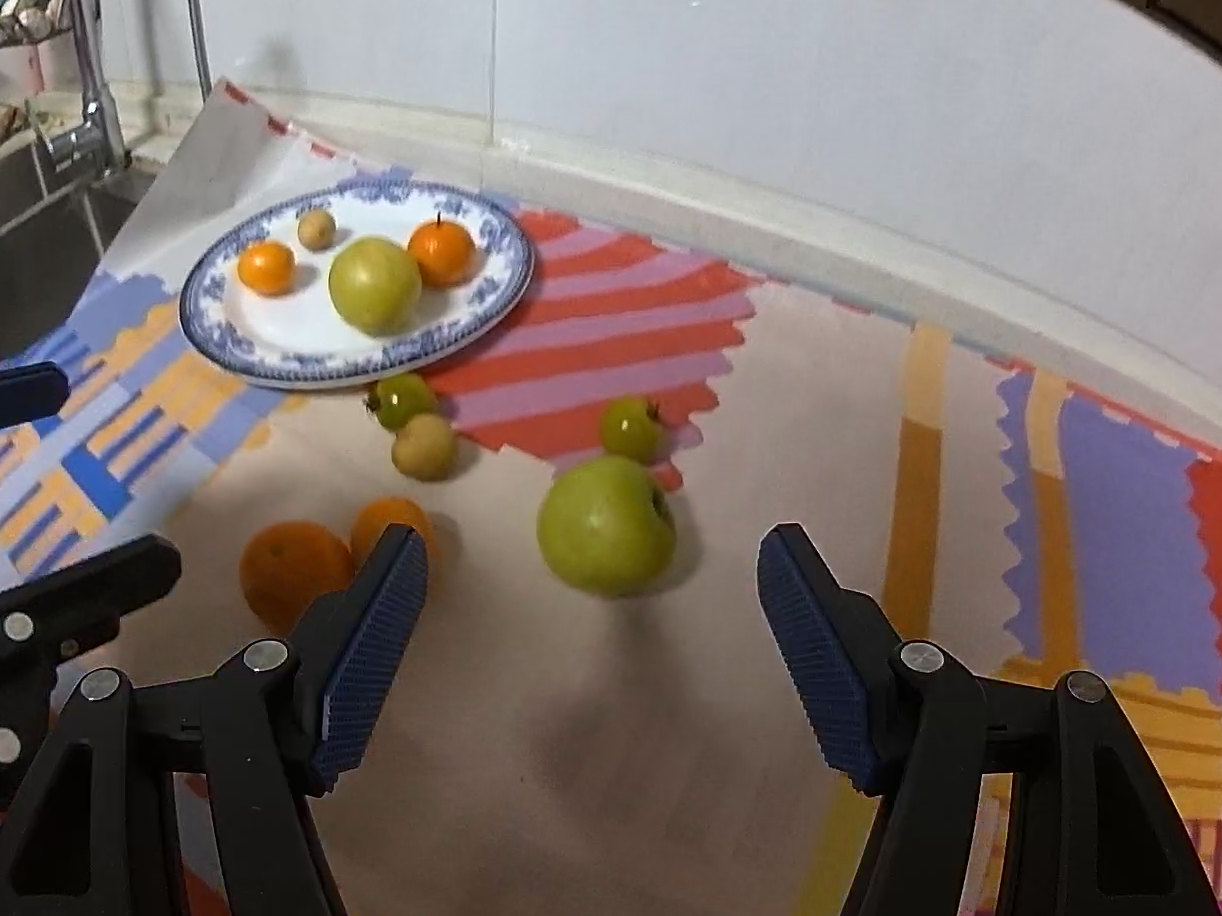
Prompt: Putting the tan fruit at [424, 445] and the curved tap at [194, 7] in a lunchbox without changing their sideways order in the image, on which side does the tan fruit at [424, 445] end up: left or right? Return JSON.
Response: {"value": "right"}

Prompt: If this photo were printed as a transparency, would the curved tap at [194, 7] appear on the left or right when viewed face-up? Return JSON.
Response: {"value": "left"}

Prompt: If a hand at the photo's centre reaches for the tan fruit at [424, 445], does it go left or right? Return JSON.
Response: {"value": "left"}

